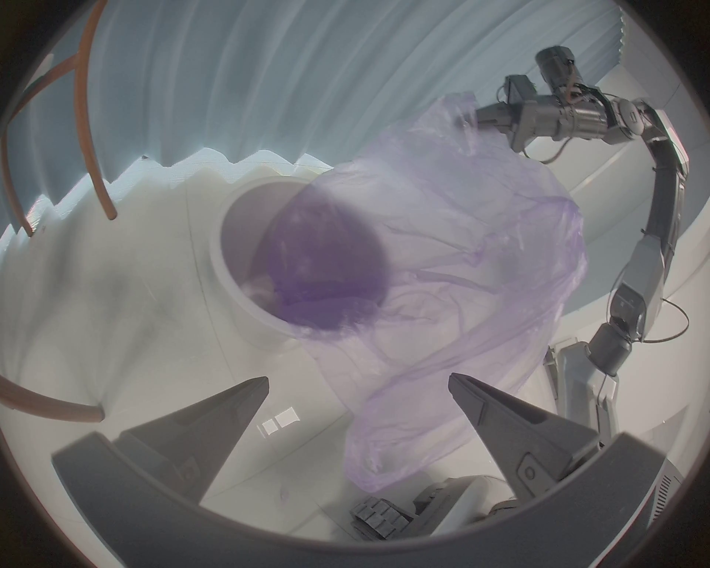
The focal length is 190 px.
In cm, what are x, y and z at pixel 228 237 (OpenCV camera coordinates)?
(-14.3, -5.3, 19.0)

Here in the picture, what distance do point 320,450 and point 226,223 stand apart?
1.348 feet

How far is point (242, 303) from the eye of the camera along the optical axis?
14.1 centimetres

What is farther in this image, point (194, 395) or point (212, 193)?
point (212, 193)

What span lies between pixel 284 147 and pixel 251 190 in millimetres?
531

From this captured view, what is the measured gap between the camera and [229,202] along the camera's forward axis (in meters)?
0.17

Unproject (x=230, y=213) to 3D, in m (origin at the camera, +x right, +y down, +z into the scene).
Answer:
(-0.131, -0.075, 0.174)

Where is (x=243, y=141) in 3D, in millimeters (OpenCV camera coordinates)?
(-318, -411, 423)

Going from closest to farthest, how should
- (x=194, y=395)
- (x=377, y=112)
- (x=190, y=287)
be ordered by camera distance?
1. (x=194, y=395)
2. (x=190, y=287)
3. (x=377, y=112)

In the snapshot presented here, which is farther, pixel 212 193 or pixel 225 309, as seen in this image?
pixel 212 193

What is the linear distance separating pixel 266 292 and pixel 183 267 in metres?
0.19

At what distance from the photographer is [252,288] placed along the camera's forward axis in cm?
37.0

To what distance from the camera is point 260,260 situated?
0.34m

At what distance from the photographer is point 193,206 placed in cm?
37.7

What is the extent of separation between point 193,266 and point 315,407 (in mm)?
384

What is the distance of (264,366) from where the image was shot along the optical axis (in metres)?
0.33

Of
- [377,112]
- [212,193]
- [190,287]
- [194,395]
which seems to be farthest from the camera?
[377,112]

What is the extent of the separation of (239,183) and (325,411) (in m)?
0.65

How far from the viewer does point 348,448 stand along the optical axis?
0.32 m

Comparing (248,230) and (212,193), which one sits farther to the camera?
(212,193)

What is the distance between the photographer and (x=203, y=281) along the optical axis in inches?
12.97

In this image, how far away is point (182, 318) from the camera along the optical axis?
0.28 metres

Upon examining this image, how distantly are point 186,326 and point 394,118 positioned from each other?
953 mm
